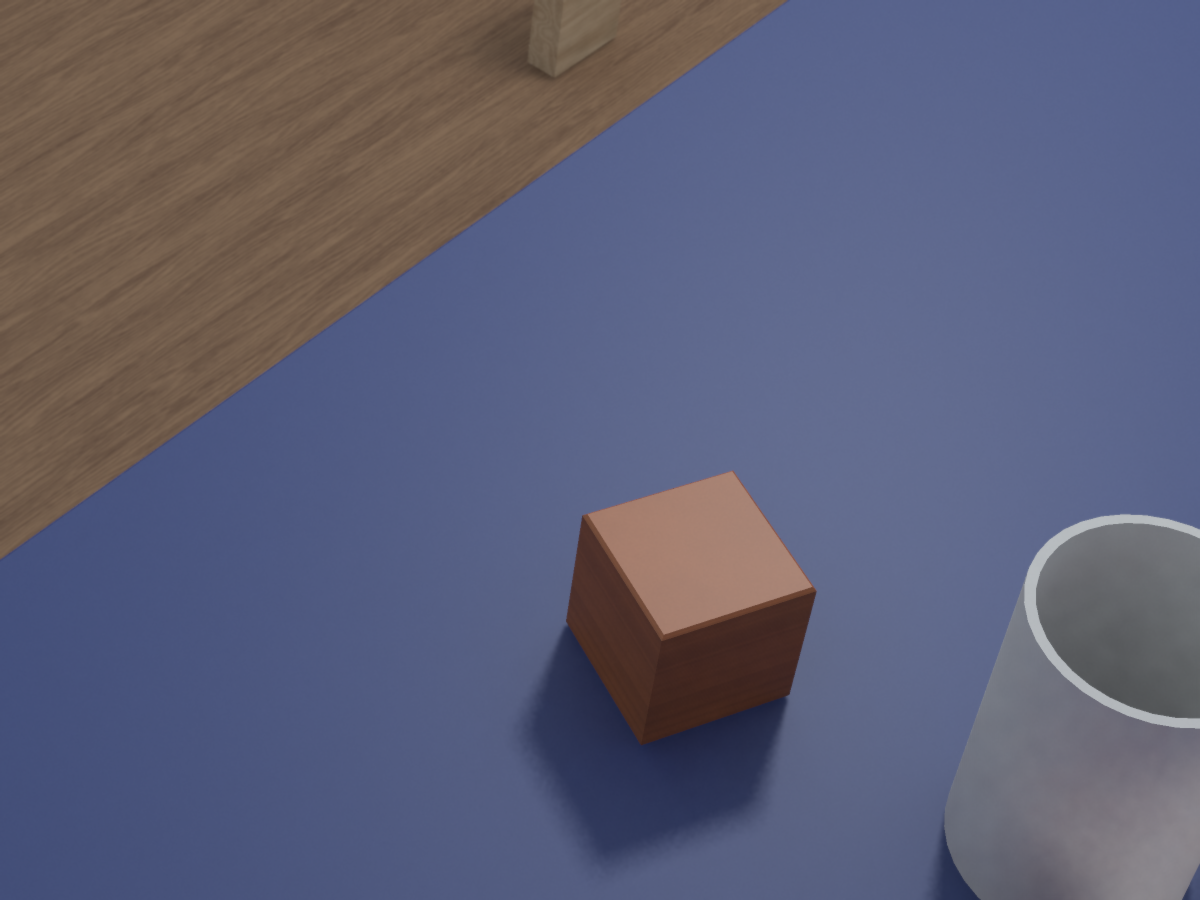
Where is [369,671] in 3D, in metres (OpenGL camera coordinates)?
(-0.066, -0.063, -0.712)

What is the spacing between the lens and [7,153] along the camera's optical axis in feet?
7.163

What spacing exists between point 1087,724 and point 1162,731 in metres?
0.019

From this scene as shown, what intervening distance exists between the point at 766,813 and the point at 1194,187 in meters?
0.337

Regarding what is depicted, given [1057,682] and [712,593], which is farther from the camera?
[712,593]

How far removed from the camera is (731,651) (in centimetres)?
68.9

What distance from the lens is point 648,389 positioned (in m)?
0.803

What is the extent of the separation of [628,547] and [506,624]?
5.8 cm

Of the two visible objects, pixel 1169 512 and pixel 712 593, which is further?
pixel 1169 512

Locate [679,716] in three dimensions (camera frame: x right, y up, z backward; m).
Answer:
(0.022, -0.075, -0.701)

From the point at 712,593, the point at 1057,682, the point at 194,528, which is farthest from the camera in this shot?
the point at 194,528

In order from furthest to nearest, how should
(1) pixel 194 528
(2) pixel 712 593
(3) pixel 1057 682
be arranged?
(1) pixel 194 528, (2) pixel 712 593, (3) pixel 1057 682

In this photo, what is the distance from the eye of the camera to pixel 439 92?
2307mm

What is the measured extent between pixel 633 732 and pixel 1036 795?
0.399 feet

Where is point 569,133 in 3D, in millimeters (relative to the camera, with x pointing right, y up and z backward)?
(-28, 291, -2287)

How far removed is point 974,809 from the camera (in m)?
0.669

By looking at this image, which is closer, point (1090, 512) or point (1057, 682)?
point (1057, 682)

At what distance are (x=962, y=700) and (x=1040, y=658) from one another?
11.2 cm

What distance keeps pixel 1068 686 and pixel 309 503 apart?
9.89 inches

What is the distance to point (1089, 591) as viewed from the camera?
2.192 ft

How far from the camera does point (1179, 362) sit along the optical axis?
840 millimetres

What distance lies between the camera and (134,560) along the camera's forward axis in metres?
0.731

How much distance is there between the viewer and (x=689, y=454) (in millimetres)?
785
